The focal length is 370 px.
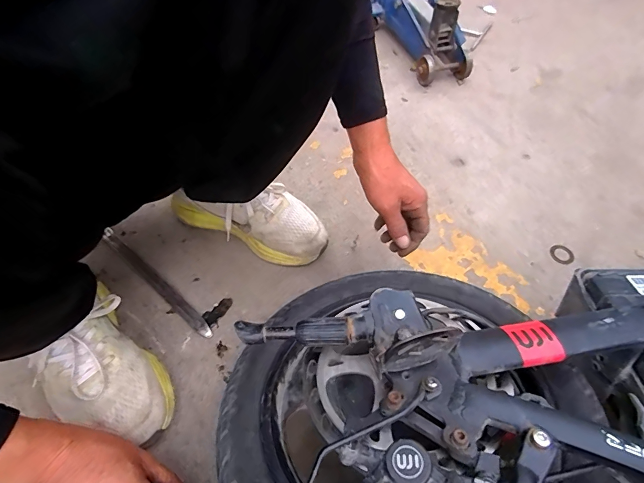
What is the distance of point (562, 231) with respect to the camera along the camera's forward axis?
0.618m

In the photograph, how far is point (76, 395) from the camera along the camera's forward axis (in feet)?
1.301

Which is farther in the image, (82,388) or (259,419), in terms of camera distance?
(82,388)

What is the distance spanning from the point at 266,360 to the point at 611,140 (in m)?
0.821

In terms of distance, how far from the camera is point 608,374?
35.1 cm

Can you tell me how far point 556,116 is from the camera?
31.78 inches

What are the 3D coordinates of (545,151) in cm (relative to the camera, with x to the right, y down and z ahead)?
(44.4, -17.9, 73.0)

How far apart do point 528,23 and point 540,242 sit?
0.825 meters

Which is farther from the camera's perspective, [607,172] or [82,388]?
[607,172]

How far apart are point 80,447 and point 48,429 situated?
0.032 metres

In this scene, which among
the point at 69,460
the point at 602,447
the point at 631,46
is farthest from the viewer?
the point at 631,46

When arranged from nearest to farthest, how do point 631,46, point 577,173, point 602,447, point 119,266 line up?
point 602,447
point 119,266
point 577,173
point 631,46

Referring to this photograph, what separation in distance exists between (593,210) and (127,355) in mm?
758

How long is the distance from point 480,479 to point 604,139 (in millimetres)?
800

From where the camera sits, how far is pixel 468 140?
751mm

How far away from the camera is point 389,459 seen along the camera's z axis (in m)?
0.250

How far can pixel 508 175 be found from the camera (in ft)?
2.270

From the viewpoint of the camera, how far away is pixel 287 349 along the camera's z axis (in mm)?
405

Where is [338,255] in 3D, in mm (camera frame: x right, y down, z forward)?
(26, 22, 582)

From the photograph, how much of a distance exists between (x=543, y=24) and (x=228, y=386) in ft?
4.293

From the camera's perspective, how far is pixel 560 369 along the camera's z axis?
1.135 ft

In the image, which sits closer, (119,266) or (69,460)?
(69,460)

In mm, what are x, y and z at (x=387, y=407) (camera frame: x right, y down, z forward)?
(50, 125, 276)
